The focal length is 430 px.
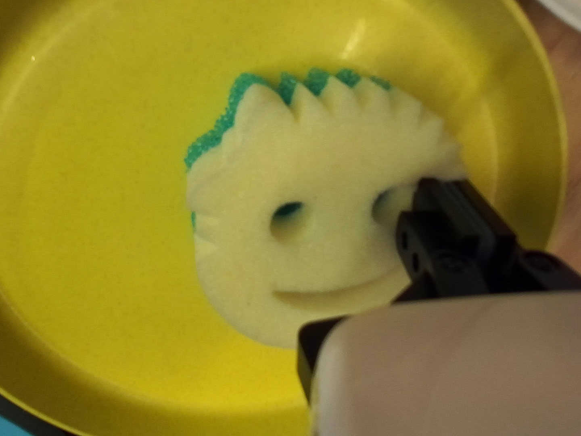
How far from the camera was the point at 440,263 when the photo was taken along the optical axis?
11.3cm

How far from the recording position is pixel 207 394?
23.0 centimetres

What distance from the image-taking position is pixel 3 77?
0.140 metres

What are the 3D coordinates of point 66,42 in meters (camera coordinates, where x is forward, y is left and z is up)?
(0.138, 0.074, 0.058)

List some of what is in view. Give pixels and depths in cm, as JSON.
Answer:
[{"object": "yellow plate", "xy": [70, 209], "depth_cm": 16.6}, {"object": "sponge", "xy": [311, 170], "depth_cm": 13.9}]

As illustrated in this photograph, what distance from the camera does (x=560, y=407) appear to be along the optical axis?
0.063 m

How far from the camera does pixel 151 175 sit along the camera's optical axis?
0.542ft

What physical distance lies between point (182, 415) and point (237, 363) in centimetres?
4.2

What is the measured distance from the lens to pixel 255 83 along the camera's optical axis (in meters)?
0.140

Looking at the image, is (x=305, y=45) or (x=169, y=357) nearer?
(x=305, y=45)

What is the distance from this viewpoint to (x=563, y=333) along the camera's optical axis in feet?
0.242

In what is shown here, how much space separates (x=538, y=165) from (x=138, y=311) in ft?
0.595

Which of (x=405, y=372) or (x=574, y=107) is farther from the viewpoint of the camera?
(x=574, y=107)

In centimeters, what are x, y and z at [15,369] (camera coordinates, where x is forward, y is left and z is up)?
(18.3, 12.1, -6.7)

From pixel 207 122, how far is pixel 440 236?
0.091 m

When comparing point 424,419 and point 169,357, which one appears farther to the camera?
point 169,357

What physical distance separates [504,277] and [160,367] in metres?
0.169

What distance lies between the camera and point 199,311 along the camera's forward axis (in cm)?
20.2
